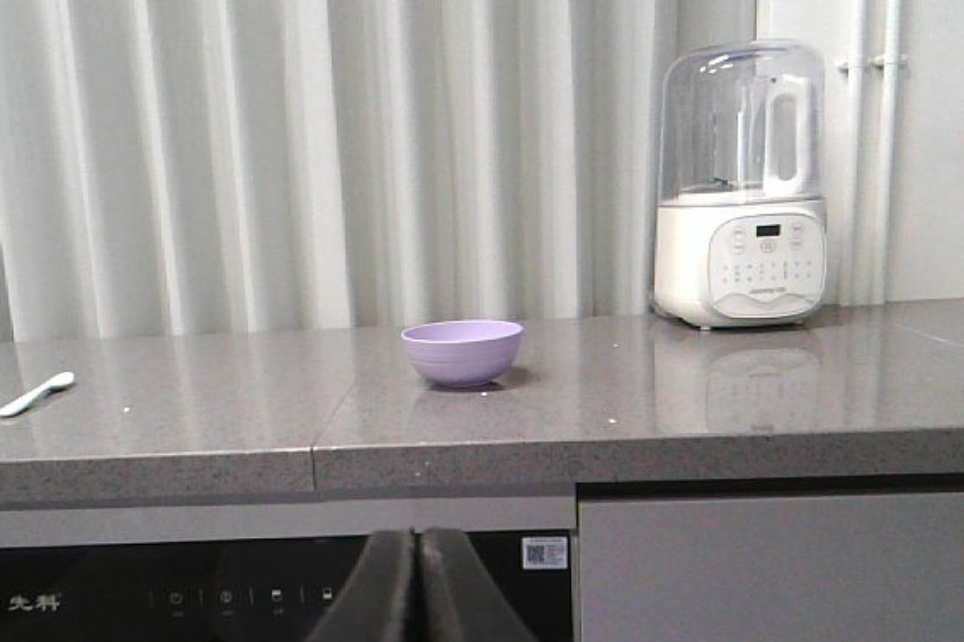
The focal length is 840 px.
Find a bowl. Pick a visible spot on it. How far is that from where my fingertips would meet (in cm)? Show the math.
Where the fingertips would meet: at (421, 591), depth ≈ 12.0 cm
Bowl: at (456, 352), depth ≈ 86.3 cm
Forward = object depth − fingertip depth = 86.3 − 12.0 = 74.3 cm
Right of the fingertips ≈ 3.7 cm
Down from the fingertips ≈ -5.9 cm
Distance = √(forward² + right² + down²) = √(74.3² + 3.7² + (-5.9)²) = 74.6 cm
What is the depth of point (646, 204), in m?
1.288
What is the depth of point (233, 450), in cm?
75.3
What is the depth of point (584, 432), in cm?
75.0
